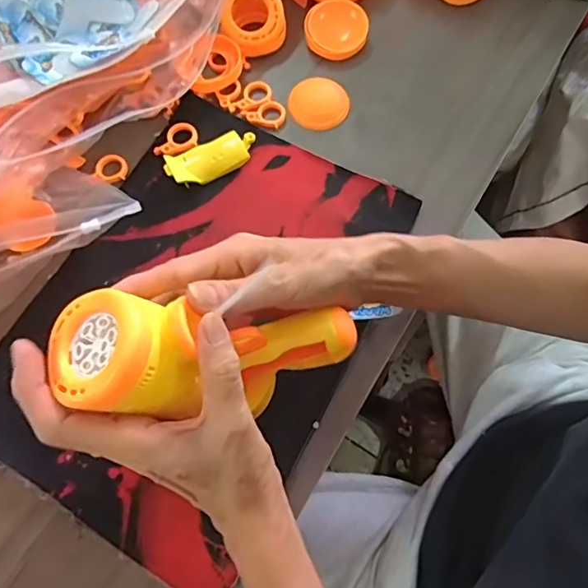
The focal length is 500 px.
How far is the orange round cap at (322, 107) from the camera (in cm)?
45.5
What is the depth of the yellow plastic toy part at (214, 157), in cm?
42.1
